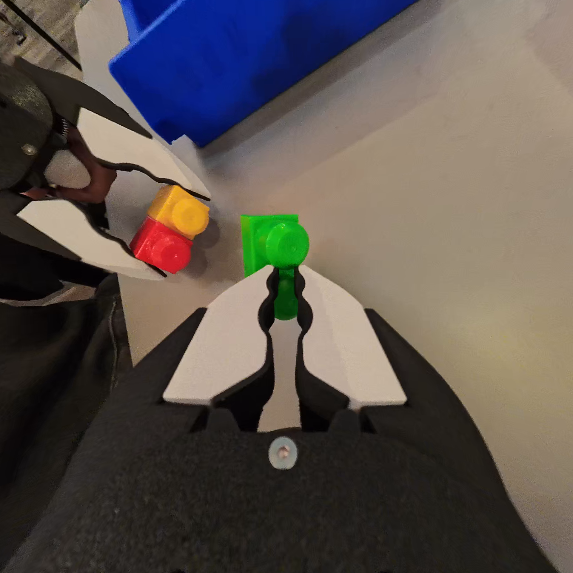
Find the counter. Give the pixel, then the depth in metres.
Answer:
(434, 217), 0.180 metres

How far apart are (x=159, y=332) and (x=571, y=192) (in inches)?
13.62

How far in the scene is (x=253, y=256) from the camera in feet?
0.470

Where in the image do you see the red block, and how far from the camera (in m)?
[161,246], 0.171 m

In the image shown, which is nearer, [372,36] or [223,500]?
[223,500]

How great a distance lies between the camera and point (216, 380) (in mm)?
68

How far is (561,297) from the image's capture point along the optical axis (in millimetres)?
149

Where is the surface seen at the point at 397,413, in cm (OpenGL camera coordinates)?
(2.8, -3.2, -6.0)

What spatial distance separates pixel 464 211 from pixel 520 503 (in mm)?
184

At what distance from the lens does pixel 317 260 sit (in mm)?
205

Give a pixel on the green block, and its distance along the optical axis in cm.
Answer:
[272,245], 12.7 cm

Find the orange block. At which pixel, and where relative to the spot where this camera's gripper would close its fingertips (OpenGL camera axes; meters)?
[180, 211], offset (-0.077, 0.045, -0.031)

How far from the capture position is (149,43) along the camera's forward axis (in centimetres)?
16.6

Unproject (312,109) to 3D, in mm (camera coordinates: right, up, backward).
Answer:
(25, 169, -230)

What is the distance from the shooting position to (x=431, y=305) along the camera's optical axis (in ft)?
0.564

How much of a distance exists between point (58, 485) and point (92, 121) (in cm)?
36.2

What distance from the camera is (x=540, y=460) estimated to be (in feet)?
0.461

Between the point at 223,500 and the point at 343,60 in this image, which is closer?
the point at 223,500

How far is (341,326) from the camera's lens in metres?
0.086

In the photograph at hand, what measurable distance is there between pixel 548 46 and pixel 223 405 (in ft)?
1.012

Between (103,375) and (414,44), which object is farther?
(103,375)

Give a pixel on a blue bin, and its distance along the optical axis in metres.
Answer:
(232, 68), 0.202 metres
